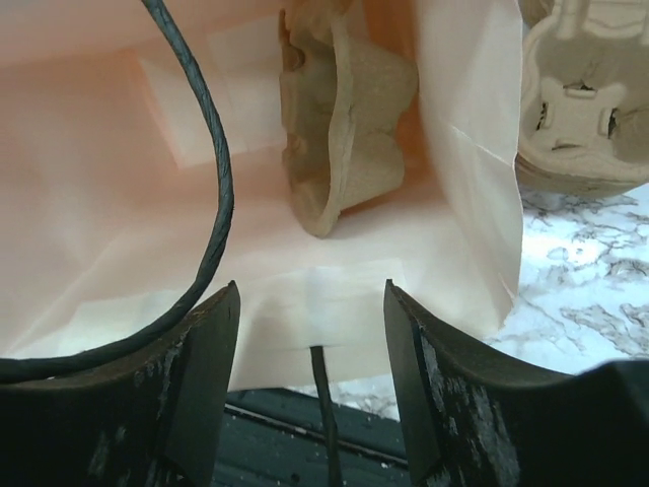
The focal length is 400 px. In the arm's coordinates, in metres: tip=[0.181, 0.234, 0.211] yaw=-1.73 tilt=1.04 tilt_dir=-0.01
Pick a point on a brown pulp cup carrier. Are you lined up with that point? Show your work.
Brown pulp cup carrier: pixel (584, 103)
Spot straight below the gripper: (379, 301)
Offset right in the image ~ 0.154 m
Offset up in the image ~ 0.134 m
Image right, in the arm's axes = (cos(yaw), sin(yaw)) = (cos(-1.73), sin(-1.73)) = (-0.159, -0.987)
Image up, in the arm's axes = (-sin(yaw), cos(yaw)) = (0.987, -0.159)
Move = offset right * image right + offset up * image up = 0.154 * (-0.159, -0.987) + 0.134 * (0.987, -0.159) = (0.108, -0.173) m
Goal = tip + move = (0.181, 0.234) + (0.108, -0.173) = (0.289, 0.061) m
Distance to move = sqrt(0.108**2 + (-0.173)**2) = 0.204 m
Lined up (within 0.02 m)? 0.204 >= 0.02, so no
